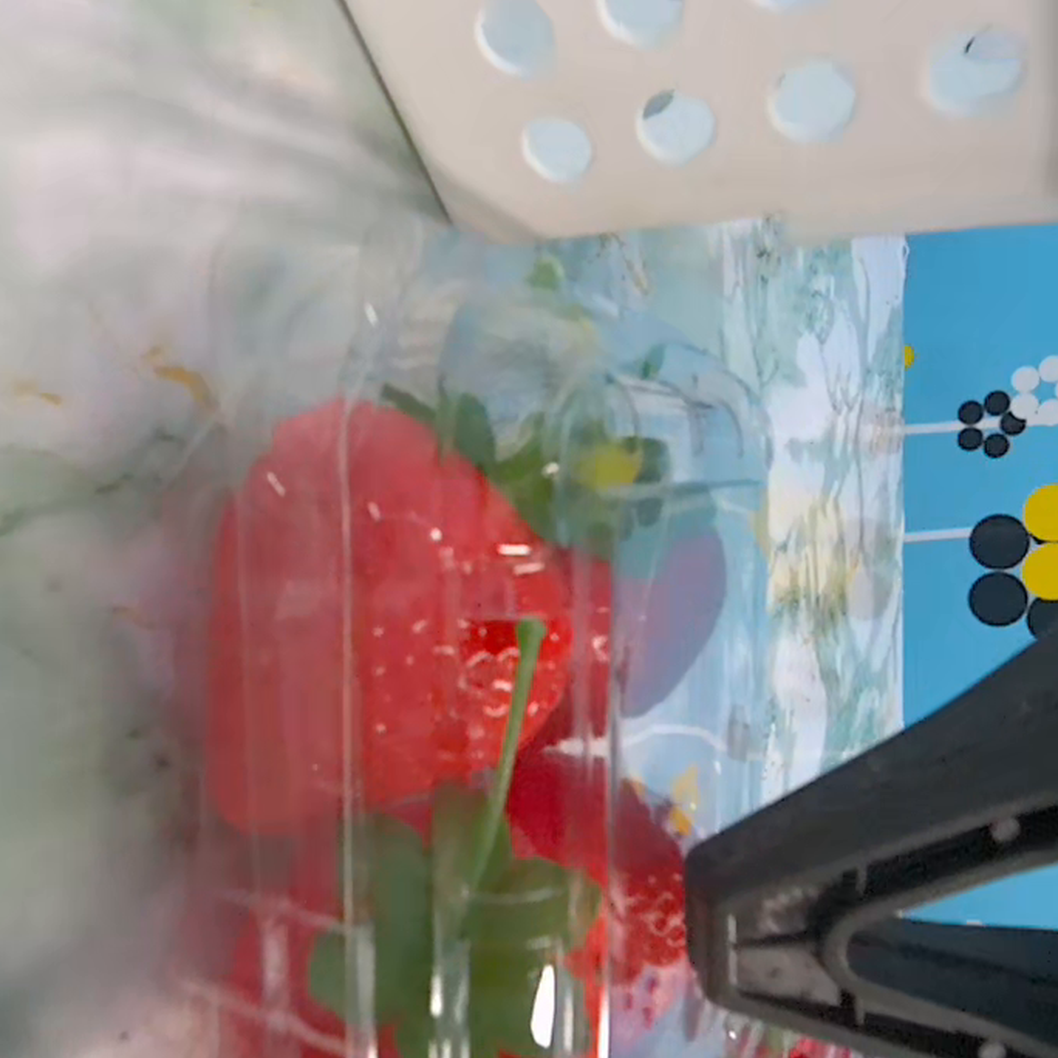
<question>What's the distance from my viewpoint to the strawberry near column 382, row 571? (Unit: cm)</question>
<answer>10.3 centimetres</answer>
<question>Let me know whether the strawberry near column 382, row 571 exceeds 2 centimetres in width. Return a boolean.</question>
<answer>True</answer>
